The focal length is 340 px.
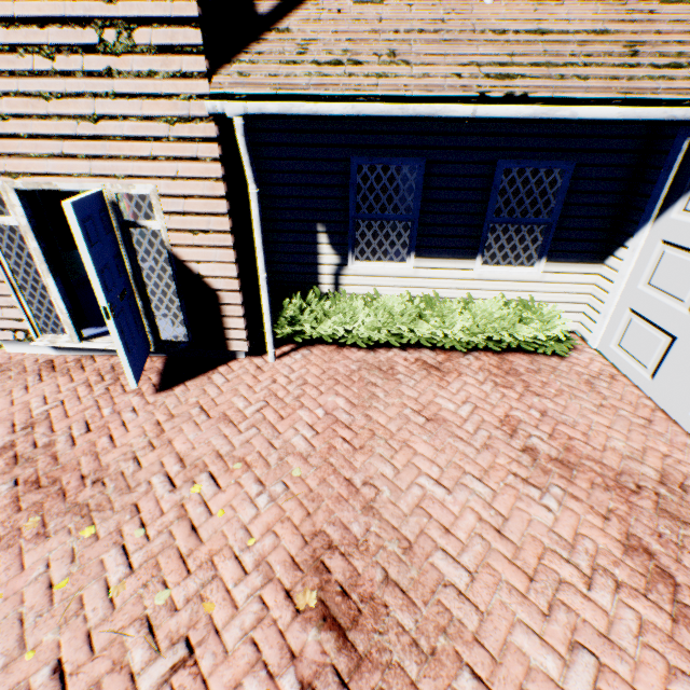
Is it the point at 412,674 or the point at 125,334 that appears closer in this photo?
the point at 412,674

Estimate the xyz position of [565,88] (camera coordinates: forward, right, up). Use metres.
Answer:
(3.35, 2.14, 2.49)

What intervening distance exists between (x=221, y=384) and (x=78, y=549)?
2.30 meters

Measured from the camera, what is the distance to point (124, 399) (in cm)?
452

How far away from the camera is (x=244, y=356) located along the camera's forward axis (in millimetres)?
5348

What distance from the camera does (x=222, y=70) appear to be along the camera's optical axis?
3.58m

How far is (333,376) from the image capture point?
495 cm

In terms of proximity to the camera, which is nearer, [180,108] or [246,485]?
[246,485]

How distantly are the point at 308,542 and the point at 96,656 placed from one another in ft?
4.99

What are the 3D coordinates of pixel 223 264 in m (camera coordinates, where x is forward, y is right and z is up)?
(4.52, -1.59, 1.05)

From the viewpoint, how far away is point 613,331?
5078 mm

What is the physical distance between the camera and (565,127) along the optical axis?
14.7ft

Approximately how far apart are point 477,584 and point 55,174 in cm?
604

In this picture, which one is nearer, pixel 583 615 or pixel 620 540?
pixel 583 615

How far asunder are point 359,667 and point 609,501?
2.65 meters

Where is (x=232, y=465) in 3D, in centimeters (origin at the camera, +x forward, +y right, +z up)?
(360, -118, -125)

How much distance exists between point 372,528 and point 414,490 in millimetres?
582

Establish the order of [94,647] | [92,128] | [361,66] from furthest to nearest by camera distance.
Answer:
[92,128] → [361,66] → [94,647]

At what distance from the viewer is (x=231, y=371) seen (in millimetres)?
5066

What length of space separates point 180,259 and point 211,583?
368 centimetres

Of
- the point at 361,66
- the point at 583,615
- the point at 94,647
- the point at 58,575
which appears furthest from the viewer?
the point at 361,66

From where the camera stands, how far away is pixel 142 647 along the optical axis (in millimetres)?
2305

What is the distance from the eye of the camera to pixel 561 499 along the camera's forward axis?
324 cm
